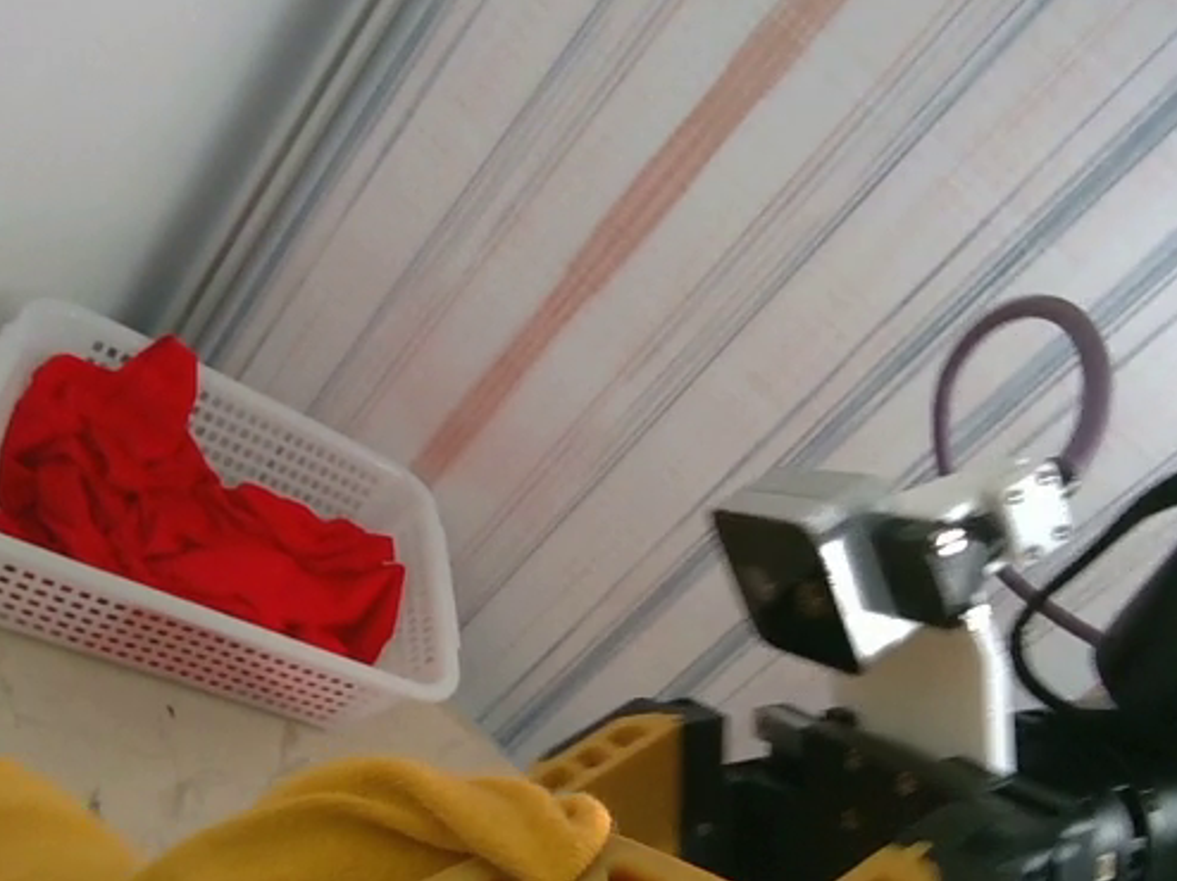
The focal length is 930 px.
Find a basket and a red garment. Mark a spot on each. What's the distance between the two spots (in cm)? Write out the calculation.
Basket: pixel (15, 584), depth ~ 53.4 cm
Red garment: pixel (106, 477), depth ~ 64.5 cm
Gap in the image plane ~ 6.9 cm
Depth gap = 64.5 - 53.4 = 11.1 cm
Total distance = sqrt(gap in the image plane**2 + depth gap**2) = sqrt(6.9**2 + 11.1**2) = 13.1 cm
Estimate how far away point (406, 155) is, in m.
0.756
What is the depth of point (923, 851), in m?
0.170
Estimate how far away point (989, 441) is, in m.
0.689
